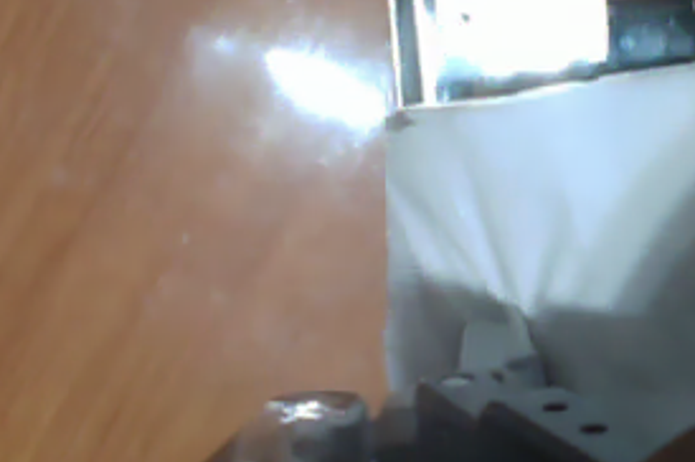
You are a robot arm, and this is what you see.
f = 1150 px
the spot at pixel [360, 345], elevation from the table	0 millimeters
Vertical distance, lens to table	309 millimeters
